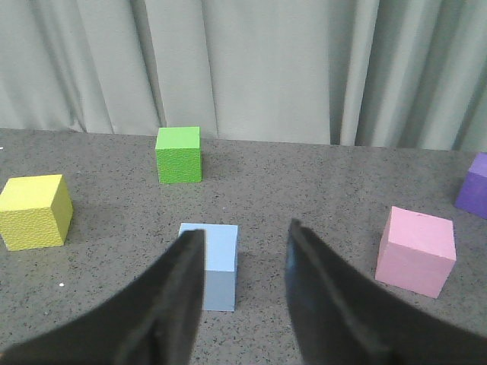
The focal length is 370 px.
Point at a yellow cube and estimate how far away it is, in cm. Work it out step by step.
Location: (36, 205)
Opposite edges: (33, 176), (38, 247)
Apparent size = √((38 - 33)² + (247 - 176)²) = 71 px
Real size ≈ 8.5 cm
Distance from the camera = focal length · real size / apparent size = 370 · 8.5 / 71 = 44.3 cm
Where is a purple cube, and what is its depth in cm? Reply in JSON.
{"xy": [472, 197], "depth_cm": 49.4}
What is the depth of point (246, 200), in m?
0.520
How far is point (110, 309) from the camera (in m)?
0.071
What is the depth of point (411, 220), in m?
0.402
